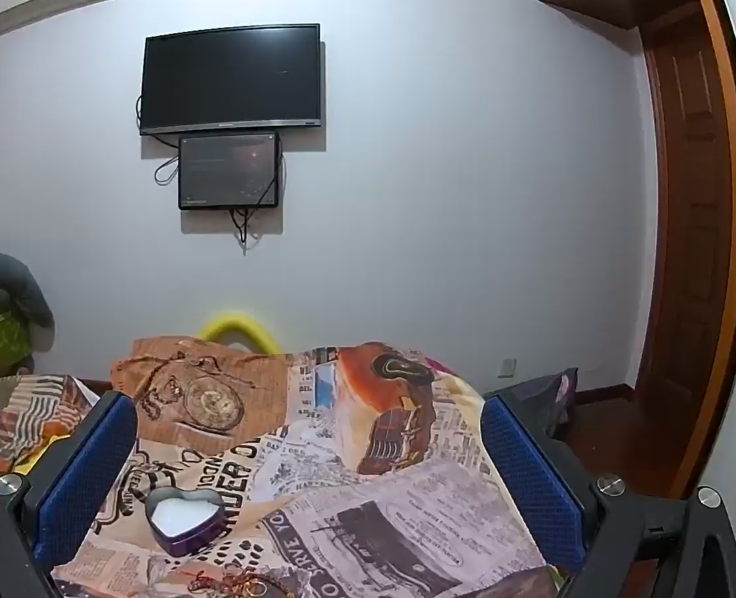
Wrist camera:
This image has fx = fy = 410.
How far from the bedspread @ x=385, y=508 is the spot at x=217, y=168? Give it in m. Number only.
Answer: 1.32
Camera distance of the spot at x=217, y=168? Give it in m. Number only.
Answer: 1.39
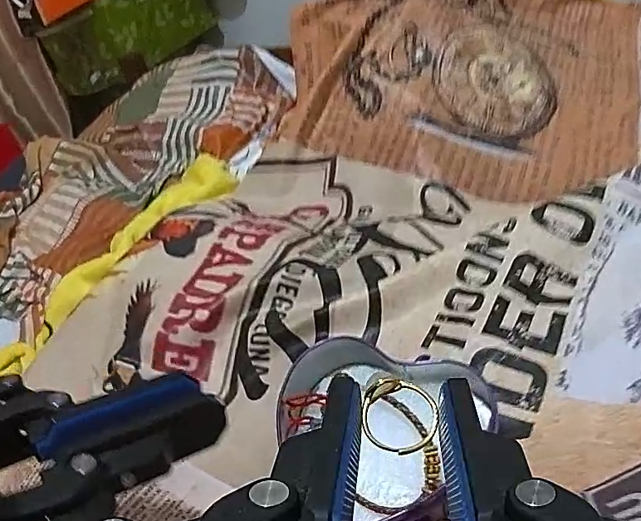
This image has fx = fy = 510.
How far from the spot at x=586, y=68 is the spot at x=448, y=128? Give it in m. Number only.
Answer: 0.19
Camera distance of the spot at x=324, y=177? Give it in m. Number only.
Answer: 0.47
